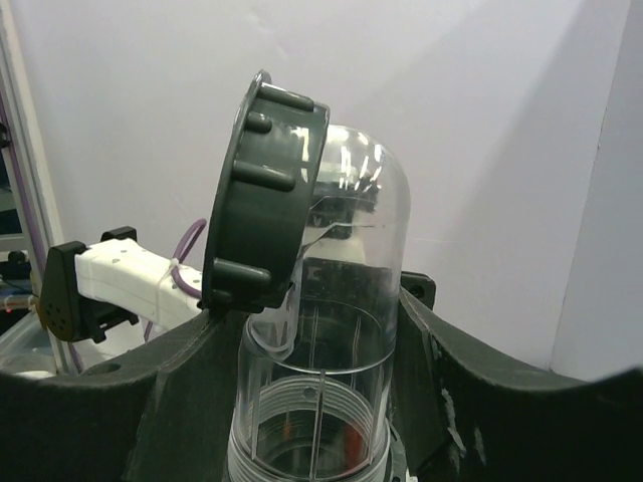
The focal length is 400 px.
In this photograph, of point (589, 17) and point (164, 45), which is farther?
point (589, 17)

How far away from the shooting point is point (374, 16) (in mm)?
664

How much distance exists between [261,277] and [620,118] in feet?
2.885

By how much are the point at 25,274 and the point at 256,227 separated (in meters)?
1.513

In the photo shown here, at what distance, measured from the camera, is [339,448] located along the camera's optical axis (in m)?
0.115

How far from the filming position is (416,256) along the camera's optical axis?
0.805 m

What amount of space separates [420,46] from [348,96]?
0.152m

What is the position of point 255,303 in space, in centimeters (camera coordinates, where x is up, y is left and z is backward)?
(-1.4, 1.6, -9.8)

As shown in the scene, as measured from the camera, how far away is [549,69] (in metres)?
0.716

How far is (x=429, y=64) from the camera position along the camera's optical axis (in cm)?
69.5

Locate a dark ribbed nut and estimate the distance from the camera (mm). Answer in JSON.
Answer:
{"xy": [261, 200], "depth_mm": 89}

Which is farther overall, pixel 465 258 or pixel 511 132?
pixel 465 258

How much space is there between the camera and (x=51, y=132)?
0.661 meters

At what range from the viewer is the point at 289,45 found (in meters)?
0.665

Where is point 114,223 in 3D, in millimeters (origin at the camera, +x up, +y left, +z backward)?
(41, 383, -723)

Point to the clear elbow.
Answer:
(331, 342)

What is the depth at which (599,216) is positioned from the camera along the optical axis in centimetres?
77.5

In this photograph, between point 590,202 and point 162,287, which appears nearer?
point 162,287

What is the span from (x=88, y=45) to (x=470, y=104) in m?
0.660
